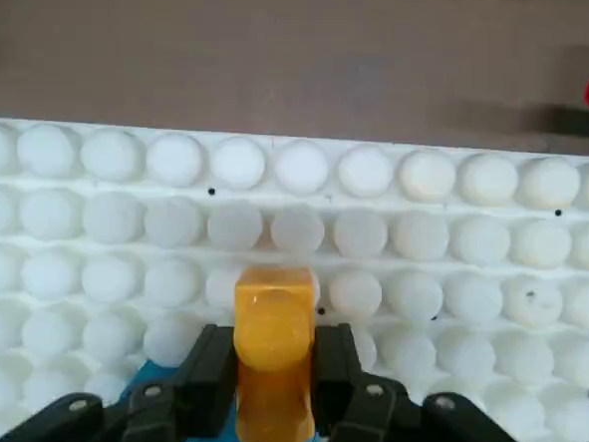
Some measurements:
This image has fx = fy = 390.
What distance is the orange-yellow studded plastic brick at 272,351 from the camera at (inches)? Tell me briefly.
About 4.7 inches.
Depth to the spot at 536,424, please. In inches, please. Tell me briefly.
Depth: 8.1 inches.
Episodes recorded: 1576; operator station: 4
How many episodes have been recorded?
1576 episodes
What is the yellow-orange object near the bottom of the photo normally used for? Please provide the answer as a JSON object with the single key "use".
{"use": "building toy structures"}
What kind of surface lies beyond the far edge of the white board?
A plain brownish surface lies beyond the board.
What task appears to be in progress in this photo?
Handling a toy brick over a studded board
